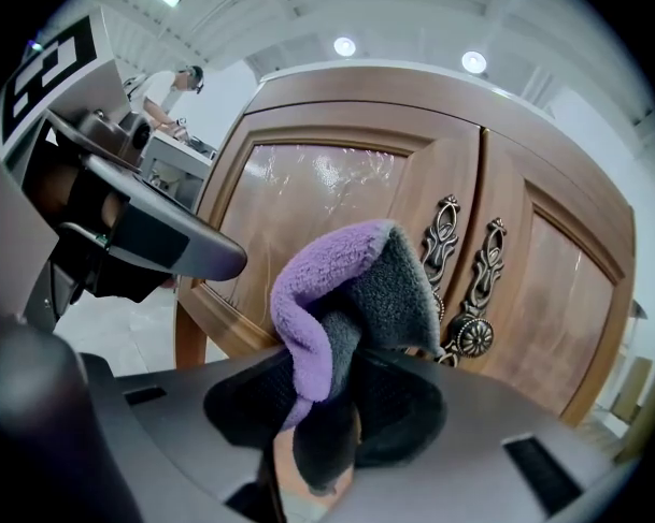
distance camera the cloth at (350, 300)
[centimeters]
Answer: 8.7
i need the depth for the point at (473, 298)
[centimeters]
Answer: 7.6
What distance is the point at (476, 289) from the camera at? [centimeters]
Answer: 7.5
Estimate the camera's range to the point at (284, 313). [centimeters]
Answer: 7.0
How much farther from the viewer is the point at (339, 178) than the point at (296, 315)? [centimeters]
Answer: 5.1
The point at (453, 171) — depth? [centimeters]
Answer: 8.6
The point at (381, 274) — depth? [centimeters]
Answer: 7.4
